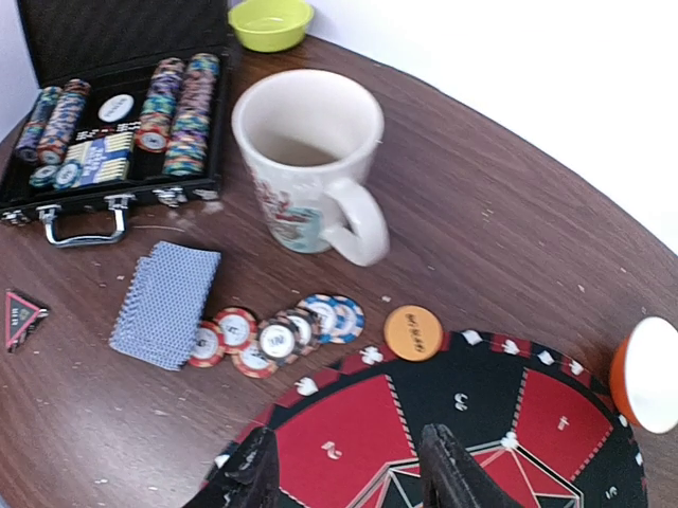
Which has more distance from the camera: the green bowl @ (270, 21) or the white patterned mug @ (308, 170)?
The green bowl is further away.
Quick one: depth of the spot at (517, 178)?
38.7 centimeters from the camera.
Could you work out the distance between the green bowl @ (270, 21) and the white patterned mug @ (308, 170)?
Straight line: 38.4 centimeters.
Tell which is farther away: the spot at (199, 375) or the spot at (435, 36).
I think the spot at (435, 36).
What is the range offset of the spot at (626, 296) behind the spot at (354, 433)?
Close to 7.4 centimeters.
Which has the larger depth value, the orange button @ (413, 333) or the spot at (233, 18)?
The spot at (233, 18), by depth.
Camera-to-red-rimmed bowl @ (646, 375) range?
I'd say 28.2 centimeters.
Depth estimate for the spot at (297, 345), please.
That's 27.8 centimeters.
